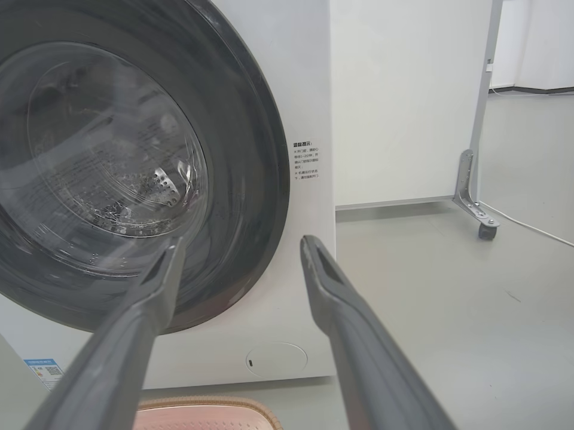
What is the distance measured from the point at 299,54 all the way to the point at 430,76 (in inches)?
30.06

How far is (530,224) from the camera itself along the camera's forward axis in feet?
3.41

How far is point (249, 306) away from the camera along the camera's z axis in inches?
18.33

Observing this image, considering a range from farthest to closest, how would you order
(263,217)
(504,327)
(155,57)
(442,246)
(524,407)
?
(442,246)
(504,327)
(524,407)
(263,217)
(155,57)

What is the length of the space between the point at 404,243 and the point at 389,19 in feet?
2.14

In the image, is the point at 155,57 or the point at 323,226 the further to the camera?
the point at 323,226

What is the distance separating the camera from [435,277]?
33.41 inches

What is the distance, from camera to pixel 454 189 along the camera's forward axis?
1110mm

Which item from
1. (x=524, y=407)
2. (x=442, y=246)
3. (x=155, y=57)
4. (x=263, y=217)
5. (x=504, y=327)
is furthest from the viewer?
(x=442, y=246)

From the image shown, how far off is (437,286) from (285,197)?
63.2 centimetres

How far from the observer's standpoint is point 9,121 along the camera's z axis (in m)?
0.33

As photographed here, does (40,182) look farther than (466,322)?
No

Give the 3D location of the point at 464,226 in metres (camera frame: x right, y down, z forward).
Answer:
(0.609, 0.041, 1.090)

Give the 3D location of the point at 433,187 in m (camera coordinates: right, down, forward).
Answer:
(0.500, -0.091, 1.095)

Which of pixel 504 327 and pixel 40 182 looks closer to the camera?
pixel 40 182

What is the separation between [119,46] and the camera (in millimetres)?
296

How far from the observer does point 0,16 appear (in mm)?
259

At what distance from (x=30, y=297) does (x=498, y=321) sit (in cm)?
91.4

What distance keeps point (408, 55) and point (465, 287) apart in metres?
0.66

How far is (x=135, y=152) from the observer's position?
0.38 metres

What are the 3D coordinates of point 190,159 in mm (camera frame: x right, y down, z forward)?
(-125, -71, 377)

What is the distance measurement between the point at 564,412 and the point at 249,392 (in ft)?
1.78

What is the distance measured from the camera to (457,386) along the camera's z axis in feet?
1.81
